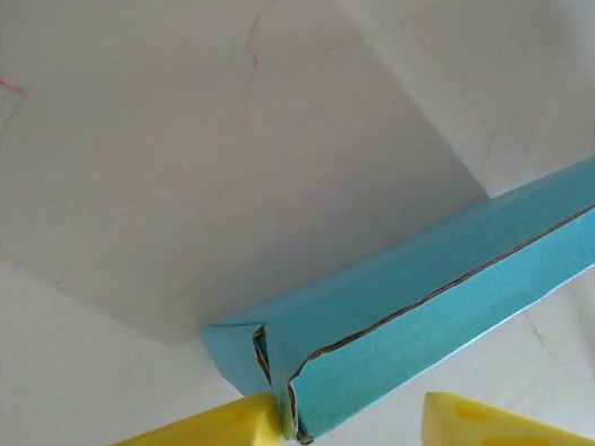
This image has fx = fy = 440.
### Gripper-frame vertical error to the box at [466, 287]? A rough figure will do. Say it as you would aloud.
up by twelve millimetres

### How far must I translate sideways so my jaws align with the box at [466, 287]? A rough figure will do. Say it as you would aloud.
right by thirty-one millimetres

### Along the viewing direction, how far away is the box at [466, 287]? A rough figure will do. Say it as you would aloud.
one hundred nineteen millimetres

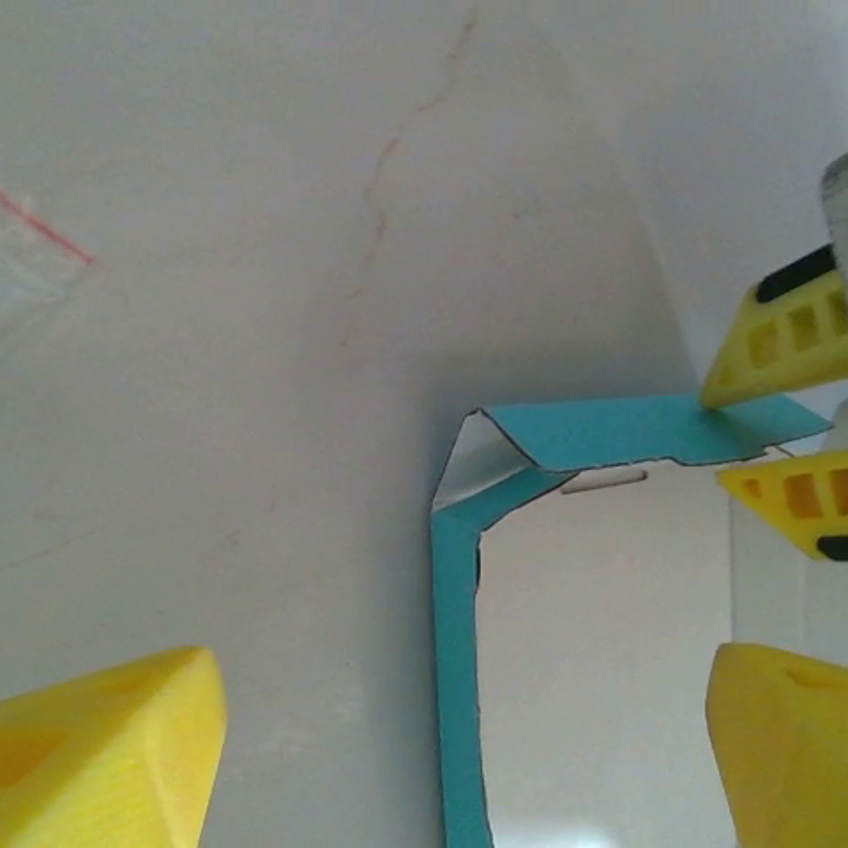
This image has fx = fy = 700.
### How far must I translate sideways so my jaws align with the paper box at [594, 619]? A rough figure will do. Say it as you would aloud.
right by forty-one millimetres

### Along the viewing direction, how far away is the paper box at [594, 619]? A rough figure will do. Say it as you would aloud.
two hundred thirteen millimetres

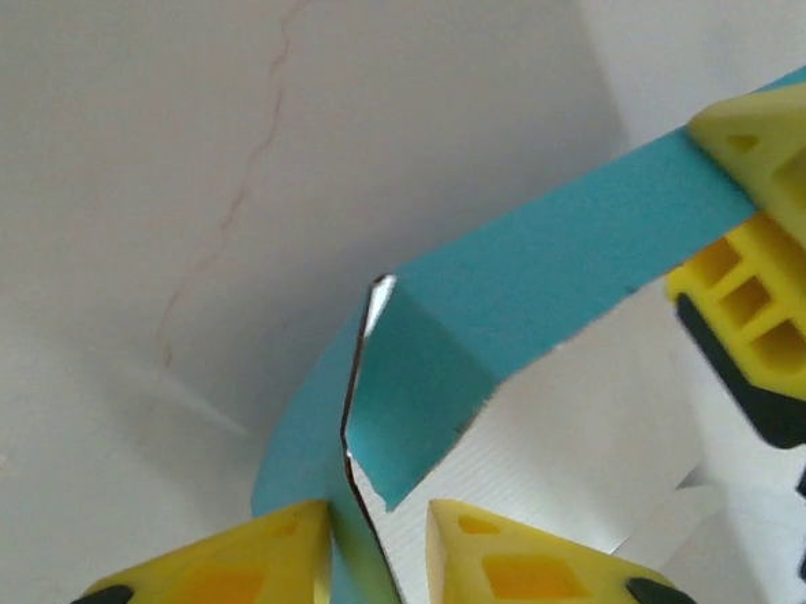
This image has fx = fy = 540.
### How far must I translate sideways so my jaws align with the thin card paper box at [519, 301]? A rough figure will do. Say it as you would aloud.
right by twenty-two millimetres

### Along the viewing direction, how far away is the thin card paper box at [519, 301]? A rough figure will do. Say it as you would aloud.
eighty-four millimetres

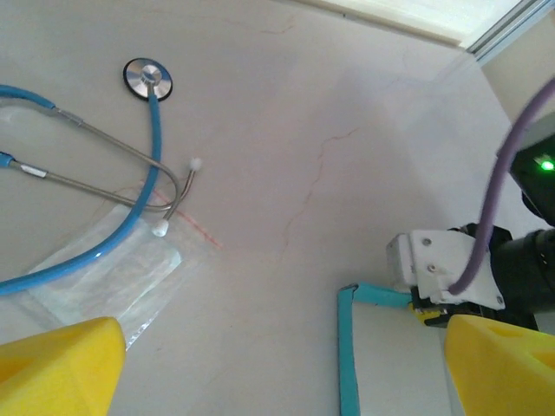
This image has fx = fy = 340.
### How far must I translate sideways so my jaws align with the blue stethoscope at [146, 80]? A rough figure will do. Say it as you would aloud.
left by one hundred twenty-nine millimetres

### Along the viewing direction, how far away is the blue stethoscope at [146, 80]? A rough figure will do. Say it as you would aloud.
three hundred twenty-two millimetres

